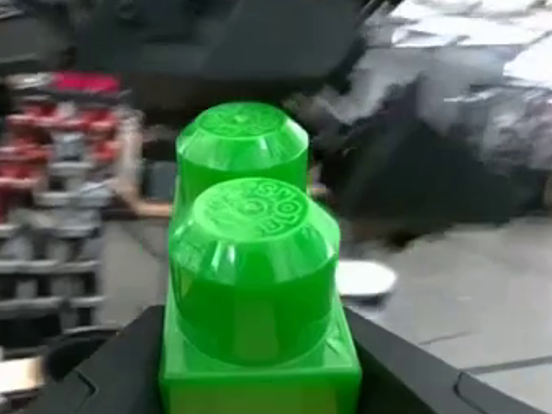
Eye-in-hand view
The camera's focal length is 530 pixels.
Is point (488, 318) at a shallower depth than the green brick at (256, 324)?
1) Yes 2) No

2

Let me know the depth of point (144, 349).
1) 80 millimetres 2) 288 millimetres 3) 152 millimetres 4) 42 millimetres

1

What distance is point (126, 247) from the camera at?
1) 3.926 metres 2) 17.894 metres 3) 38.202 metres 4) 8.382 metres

1

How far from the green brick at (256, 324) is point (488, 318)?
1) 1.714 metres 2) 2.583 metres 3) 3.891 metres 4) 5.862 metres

3

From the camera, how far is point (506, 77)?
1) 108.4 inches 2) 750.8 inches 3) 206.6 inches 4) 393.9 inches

3

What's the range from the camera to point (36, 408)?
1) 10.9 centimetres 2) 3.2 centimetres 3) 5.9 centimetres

3

